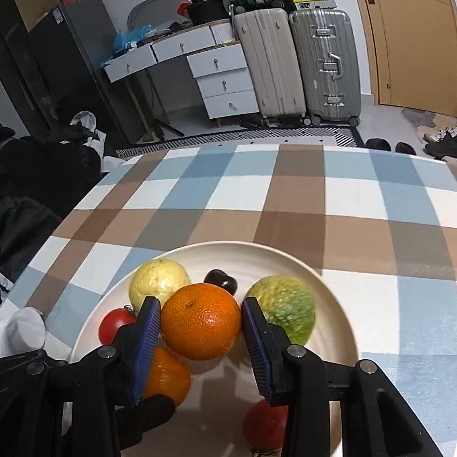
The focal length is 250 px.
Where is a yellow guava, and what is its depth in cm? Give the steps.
Pixel: (158, 280)
Endpoints: (130, 302), (178, 263)
Span in the image = √((178 − 130)² + (302 − 263)²) = 62 px
True span ≈ 4.6 cm
Depth = focal length × true span / span in the image = 250 × 4.6 / 62 = 18.5 cm
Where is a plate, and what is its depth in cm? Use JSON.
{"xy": [329, 288], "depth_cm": 14.6}
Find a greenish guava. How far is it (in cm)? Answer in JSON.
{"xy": [283, 309], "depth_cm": 13.1}
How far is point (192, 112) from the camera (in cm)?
201.3
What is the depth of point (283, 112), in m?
1.461
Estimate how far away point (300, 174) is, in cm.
28.4
